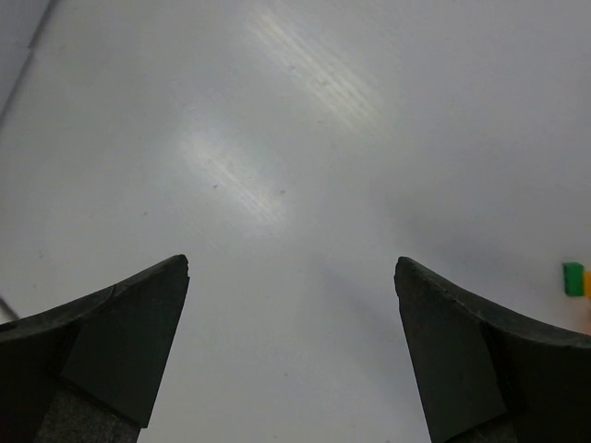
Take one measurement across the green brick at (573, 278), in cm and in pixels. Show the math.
Actual size ≈ 2.4 cm
Endpoints: (573, 262), (573, 295)
Size in pixels = 295 - 262 = 33 px
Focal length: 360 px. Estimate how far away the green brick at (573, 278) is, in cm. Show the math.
Depth = focal length × actual size / size in pixels = 360 × 2.4 / 33 = 26.2 cm
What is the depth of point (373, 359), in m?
0.312
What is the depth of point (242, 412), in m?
0.352
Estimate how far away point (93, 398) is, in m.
0.085
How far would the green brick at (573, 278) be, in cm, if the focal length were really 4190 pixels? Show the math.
Depth = focal length × actual size / size in pixels = 4190 × 2.4 / 33 = 304.7 cm
